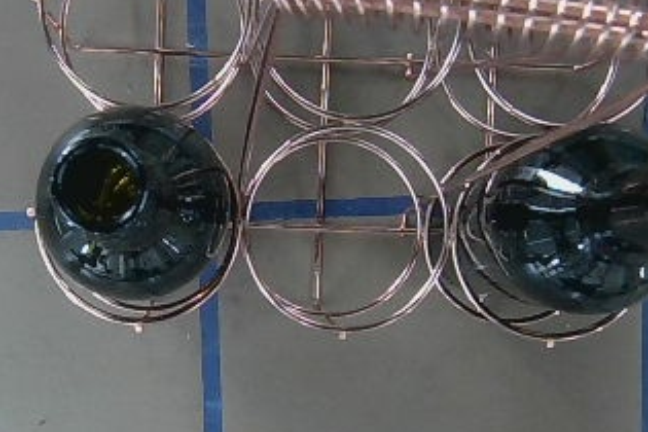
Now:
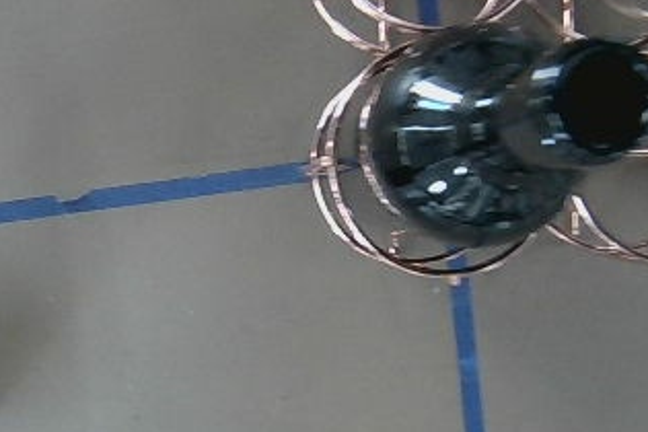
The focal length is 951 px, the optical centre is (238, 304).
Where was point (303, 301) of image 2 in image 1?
[66, 335]
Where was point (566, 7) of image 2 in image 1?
[324, 90]
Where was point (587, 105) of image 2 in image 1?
[84, 191]
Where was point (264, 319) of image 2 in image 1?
[29, 348]
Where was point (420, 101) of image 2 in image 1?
hidden
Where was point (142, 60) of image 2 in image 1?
out of view
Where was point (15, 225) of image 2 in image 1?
out of view
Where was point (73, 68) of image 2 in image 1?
out of view
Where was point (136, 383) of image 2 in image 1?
out of view
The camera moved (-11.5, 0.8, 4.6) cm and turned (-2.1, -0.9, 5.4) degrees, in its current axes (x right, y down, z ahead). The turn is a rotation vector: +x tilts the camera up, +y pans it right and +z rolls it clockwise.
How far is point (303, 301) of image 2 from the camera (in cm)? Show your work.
In image 1: (66, 335)
Lens distortion: small
With the camera's turn undone = (66, 335) rotated by (2.1, 0.9, -5.4) degrees = (84, 315)
Disparity in x = 84 - 303 = -219 px
Pixels from centre = 84 - 238 = -154 px
Depth = (focal length * move right - pixels from centre * move ahead) / disparity = (951 * (-11.5) - (-154) * 4.6) / (-219) = (-10936.5 - (-708.4)) / (-219) = -10228.1 / (-219) = 46.7 cm
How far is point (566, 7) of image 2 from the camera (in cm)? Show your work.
In image 1: (324, 90)
Lens distortion: small
With the camera's turn undone = (324, 90) rotated by (2.1, 0.9, -5.4) degrees = (318, 45)
Disparity in x = 318 - 566 = -248 px
Pixels from centre = 318 - 238 = 80 px
Depth = (focal length * move right - pixels from centre * move ahead) / disparity = (951 * (-11.5) - 80 * 4.6) / (-248) = (-10936.5 - 368) / (-248) = -11304.5 / (-248) = 45.6 cm
